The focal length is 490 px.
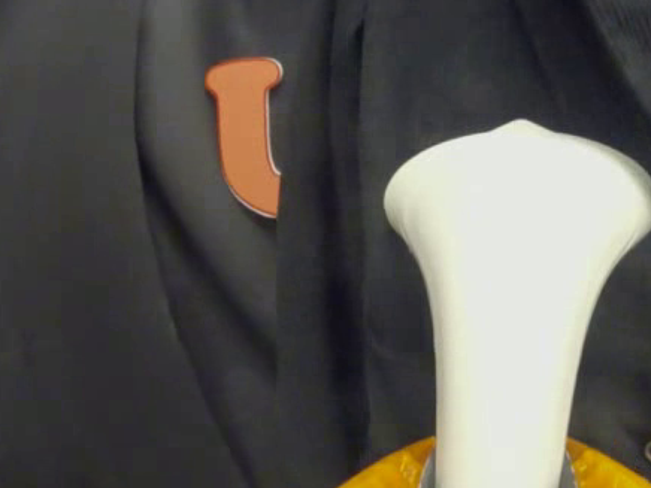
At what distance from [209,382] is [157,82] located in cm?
63.4

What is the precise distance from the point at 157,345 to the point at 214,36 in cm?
60.6

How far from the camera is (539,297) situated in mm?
112

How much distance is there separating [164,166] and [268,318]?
1.125 ft

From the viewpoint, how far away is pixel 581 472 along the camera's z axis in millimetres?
102

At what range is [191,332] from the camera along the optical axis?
901mm

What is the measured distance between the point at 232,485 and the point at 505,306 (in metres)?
1.08

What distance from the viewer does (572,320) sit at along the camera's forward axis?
112mm

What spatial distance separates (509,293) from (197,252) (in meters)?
0.78

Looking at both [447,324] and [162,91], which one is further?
[162,91]

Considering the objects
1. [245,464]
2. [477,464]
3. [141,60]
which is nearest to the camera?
[477,464]

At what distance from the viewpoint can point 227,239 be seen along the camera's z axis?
81.1 cm

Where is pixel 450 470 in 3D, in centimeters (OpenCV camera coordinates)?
(2.6, 6.4, 10.5)

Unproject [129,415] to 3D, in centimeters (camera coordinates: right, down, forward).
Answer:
(-39.4, 34.1, 81.2)

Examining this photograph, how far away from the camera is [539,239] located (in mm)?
116

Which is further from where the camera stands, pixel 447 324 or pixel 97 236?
pixel 97 236

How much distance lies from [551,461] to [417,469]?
0.04 m

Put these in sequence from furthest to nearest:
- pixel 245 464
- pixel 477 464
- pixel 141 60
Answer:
pixel 245 464 → pixel 141 60 → pixel 477 464

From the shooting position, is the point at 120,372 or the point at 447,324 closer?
the point at 447,324

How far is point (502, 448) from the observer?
10.1cm

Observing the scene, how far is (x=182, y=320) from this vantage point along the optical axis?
35.15 inches

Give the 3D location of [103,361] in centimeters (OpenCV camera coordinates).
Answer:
(-41.2, 21.9, 78.3)

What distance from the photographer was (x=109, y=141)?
764mm
